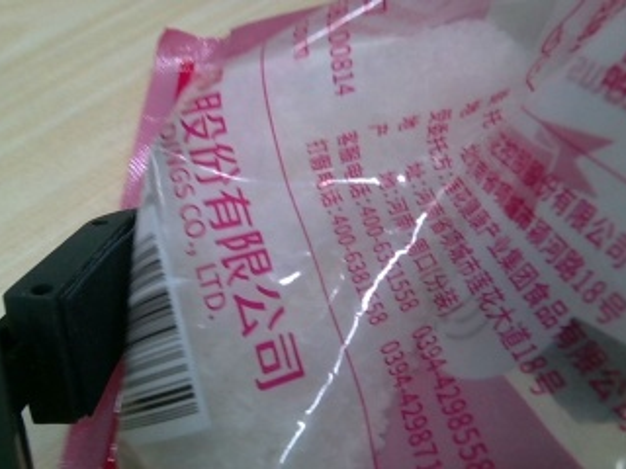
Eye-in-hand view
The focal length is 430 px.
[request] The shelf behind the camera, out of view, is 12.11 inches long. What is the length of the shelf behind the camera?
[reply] 12.11 inches
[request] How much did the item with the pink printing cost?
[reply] I can't tell its price from the photo.
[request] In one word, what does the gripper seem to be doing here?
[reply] Grasping
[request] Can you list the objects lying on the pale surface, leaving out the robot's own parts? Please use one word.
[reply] Bag
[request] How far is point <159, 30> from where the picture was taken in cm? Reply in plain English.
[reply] Along the camera's viewing axis, point <159, 30> is 15.5 centimetres out.
